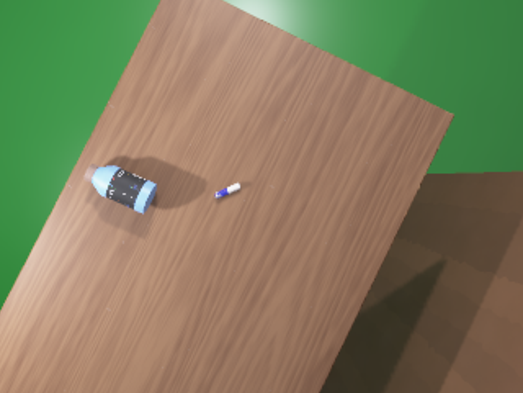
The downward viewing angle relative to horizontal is 88°.
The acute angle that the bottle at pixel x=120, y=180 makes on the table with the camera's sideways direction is 24°.
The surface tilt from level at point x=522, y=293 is 90°.
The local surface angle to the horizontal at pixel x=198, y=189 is 0°.
